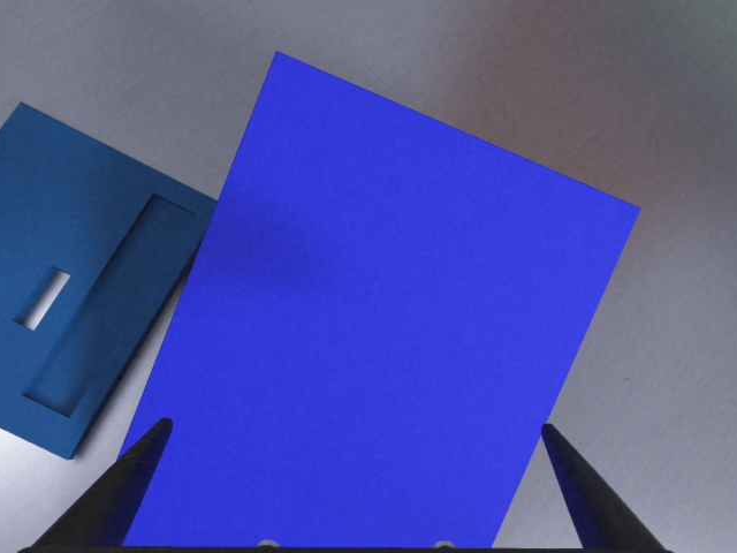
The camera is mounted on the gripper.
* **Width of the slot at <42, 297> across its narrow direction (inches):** 0.4 inches
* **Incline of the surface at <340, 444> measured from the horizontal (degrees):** 20°
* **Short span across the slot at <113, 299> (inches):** 0.9 inches
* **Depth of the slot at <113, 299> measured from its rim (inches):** 0.2 inches
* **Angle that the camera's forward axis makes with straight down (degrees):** 16°
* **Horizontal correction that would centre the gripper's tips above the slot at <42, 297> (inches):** 5.8 inches
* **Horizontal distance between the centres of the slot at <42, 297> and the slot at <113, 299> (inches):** 1.2 inches
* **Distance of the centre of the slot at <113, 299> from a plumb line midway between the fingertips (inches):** 4.7 inches
